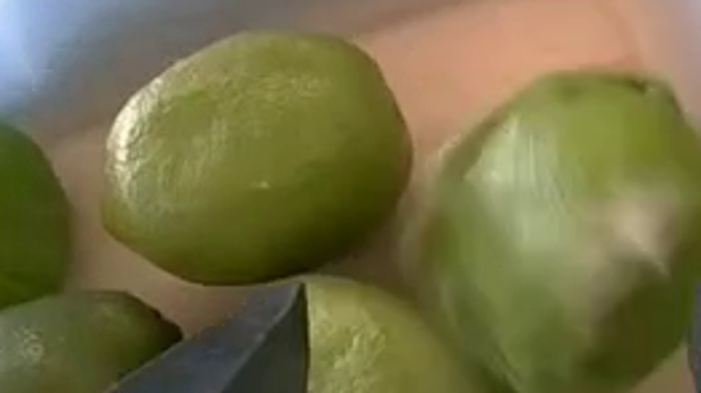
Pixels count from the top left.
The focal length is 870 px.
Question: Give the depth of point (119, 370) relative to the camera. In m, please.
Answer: 0.154 m

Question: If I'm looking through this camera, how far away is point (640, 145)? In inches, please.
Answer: 4.9 in

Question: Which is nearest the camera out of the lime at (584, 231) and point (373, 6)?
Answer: The lime at (584, 231)

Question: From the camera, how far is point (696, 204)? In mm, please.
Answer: 120 mm

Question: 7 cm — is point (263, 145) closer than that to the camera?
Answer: No

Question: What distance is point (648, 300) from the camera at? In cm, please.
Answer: 12.2 cm

